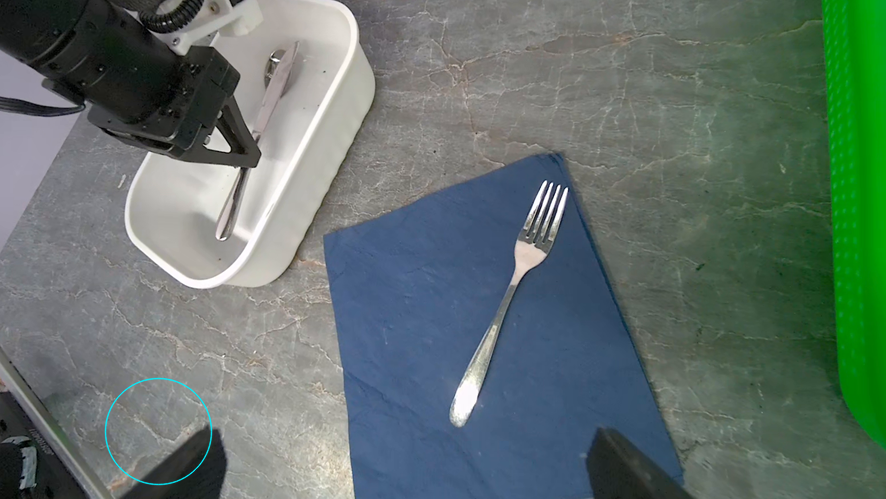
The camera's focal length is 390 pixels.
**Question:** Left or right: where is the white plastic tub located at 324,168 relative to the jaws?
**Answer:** left

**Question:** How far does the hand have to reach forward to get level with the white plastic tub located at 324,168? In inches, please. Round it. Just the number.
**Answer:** 10

